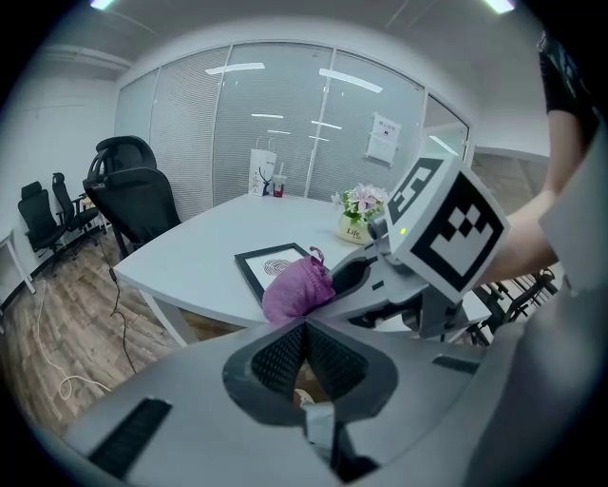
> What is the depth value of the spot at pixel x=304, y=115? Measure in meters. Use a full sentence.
The z-distance from the camera to the spot at pixel x=304, y=115 is 1.120 m.
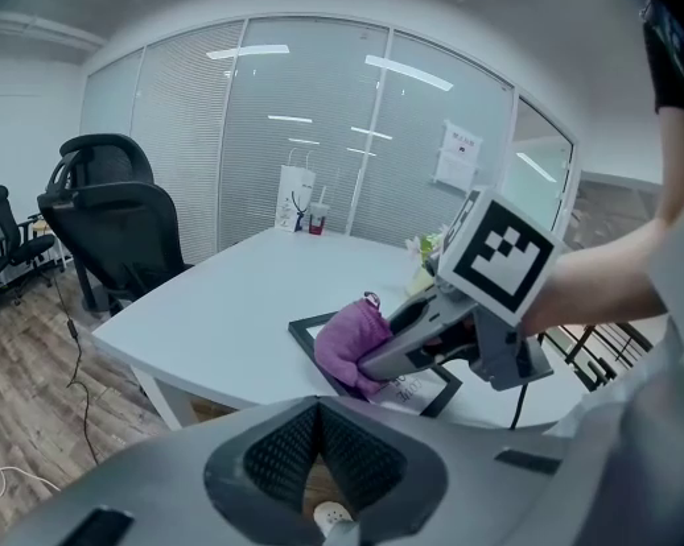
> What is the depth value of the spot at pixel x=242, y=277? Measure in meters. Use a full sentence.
The z-distance from the camera to the spot at pixel x=242, y=277 is 0.379 m.
